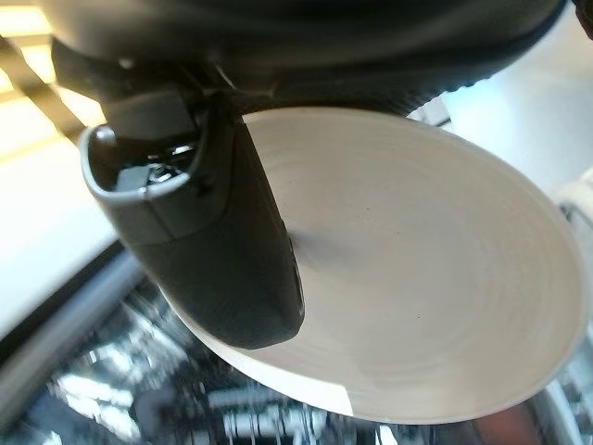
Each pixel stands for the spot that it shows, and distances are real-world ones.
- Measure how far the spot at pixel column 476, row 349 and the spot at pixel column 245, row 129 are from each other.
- Around 14.9 centimeters.
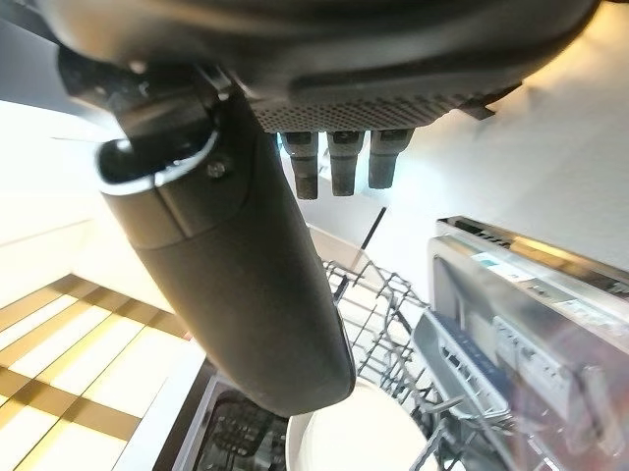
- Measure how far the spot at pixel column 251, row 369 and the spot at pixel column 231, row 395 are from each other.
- Around 62.1 centimeters.
